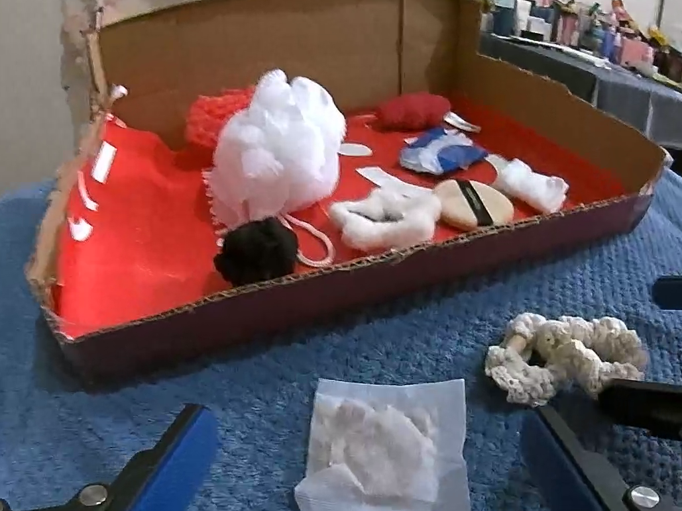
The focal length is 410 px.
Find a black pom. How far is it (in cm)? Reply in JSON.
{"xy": [255, 253], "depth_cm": 17.5}
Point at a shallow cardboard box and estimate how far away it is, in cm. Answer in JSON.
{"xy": [338, 299], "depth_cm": 16.6}
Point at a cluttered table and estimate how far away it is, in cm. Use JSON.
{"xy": [636, 94], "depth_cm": 77.2}
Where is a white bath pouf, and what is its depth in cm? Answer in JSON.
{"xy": [278, 147], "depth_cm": 20.7}
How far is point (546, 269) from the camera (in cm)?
21.7
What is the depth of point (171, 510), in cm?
7.7
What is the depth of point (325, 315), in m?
0.17
